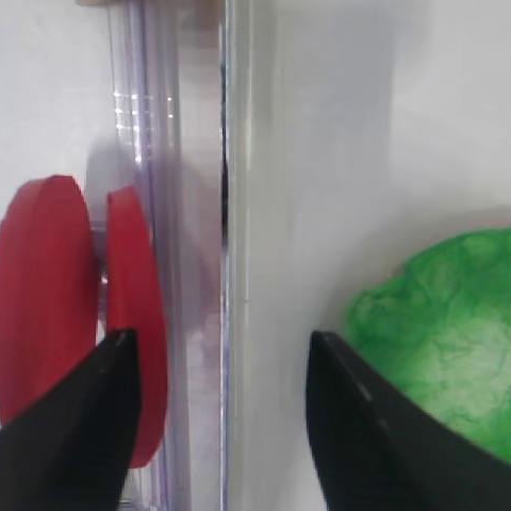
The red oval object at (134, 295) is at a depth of 12.4 centimetres.
